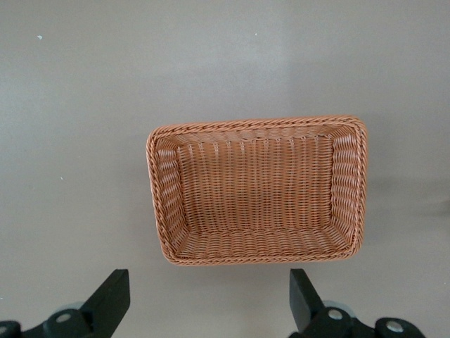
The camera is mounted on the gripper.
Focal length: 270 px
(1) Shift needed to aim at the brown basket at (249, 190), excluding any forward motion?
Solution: 4.9 cm right and 0.1 cm up should do it.
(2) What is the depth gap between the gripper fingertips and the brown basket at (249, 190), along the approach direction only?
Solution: I'd say 32.6 cm.
